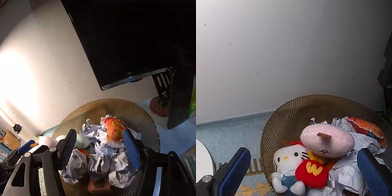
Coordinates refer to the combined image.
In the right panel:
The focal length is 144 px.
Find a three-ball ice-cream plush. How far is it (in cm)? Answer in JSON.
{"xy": [327, 143], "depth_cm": 13.5}
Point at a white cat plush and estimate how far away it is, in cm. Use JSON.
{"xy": [287, 163], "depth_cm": 16.2}
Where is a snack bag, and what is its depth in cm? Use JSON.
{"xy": [367, 127], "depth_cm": 22.0}
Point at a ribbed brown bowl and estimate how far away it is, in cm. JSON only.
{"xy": [266, 140], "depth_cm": 19.7}
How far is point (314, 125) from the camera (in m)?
0.15
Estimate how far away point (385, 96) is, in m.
0.34
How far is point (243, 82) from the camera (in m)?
0.22
